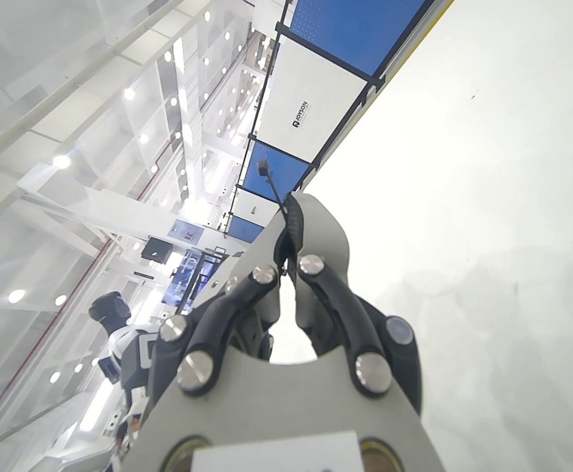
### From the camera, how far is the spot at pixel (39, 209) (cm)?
~451.9 centimeters

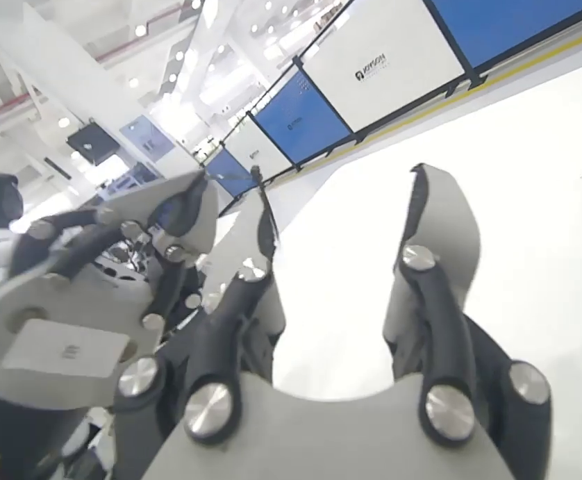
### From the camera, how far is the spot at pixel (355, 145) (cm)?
~296.1 centimeters

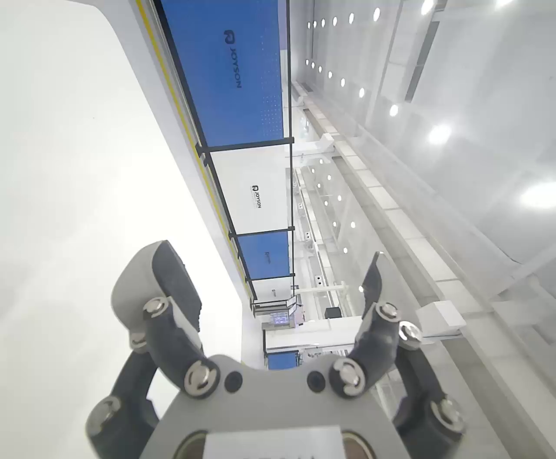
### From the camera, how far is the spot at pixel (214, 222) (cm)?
~259.4 centimeters

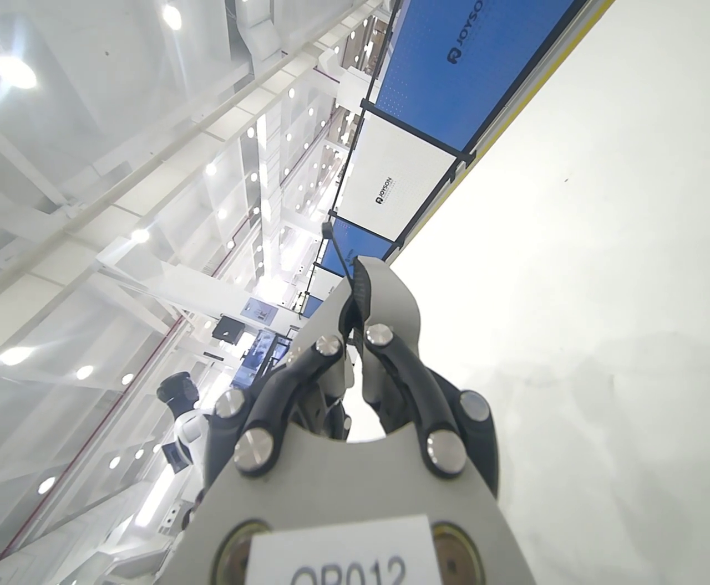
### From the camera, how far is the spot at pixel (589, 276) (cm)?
~16.8 centimeters

